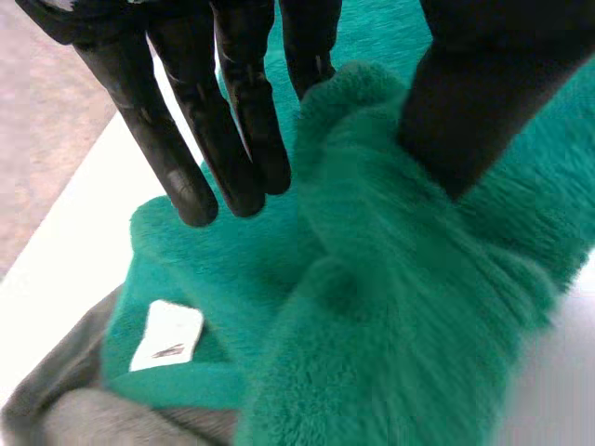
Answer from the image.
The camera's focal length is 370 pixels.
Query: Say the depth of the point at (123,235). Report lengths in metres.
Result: 0.354
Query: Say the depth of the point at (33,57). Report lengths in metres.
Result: 0.503
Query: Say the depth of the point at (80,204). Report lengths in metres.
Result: 0.479
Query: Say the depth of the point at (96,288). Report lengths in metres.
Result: 0.337
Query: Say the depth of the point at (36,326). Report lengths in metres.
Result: 0.383
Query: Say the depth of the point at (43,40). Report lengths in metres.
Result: 0.505
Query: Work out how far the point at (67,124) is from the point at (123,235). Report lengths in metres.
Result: 0.311
